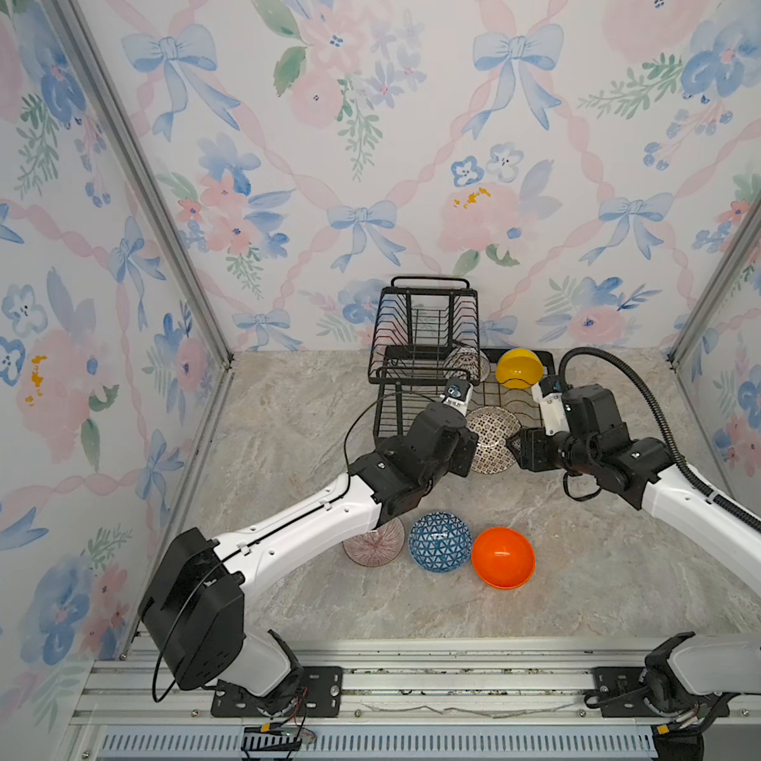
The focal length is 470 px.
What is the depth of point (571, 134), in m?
0.861
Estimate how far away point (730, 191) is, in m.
0.937
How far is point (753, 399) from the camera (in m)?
0.990
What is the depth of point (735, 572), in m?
0.490
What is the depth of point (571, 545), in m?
0.918
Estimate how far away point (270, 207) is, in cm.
96.2
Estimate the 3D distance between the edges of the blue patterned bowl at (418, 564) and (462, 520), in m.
0.115
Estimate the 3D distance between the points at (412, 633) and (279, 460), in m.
0.458
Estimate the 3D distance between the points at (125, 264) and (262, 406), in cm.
40.3
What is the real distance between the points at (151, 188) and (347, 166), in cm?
37.3
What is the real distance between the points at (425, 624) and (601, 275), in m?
0.835
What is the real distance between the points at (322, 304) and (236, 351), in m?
0.287
